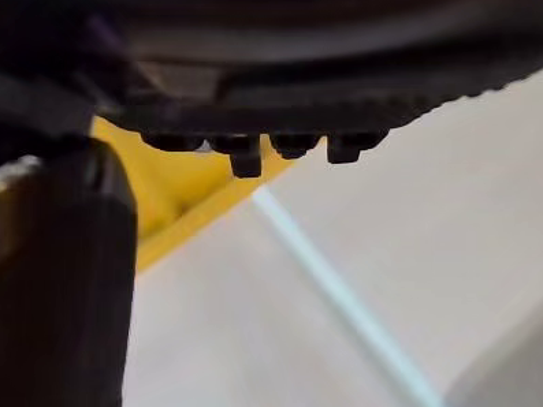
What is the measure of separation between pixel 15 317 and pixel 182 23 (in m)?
0.048

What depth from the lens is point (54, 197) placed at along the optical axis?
0.065m

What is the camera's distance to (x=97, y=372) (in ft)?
0.238

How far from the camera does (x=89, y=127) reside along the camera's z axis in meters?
0.073

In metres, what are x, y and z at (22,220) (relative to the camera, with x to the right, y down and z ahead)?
(-0.037, 0.003, 0.058)

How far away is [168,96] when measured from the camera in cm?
5.6

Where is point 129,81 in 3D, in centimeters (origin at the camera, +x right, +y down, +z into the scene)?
(-1.9, -1.6, 5.4)

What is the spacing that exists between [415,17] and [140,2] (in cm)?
3.5

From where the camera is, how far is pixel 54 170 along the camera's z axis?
65 mm

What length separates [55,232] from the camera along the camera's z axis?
0.063 meters

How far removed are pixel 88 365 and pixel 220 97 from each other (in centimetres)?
5.2

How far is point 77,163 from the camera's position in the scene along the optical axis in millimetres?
71

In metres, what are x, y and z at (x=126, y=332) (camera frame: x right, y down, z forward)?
(-0.031, 0.027, 0.084)

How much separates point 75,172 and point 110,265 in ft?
0.059

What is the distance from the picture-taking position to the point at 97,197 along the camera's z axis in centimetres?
7.4

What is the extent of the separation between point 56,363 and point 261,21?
0.060 metres

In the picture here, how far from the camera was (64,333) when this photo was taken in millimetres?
65

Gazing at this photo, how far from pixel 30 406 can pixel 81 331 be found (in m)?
0.013
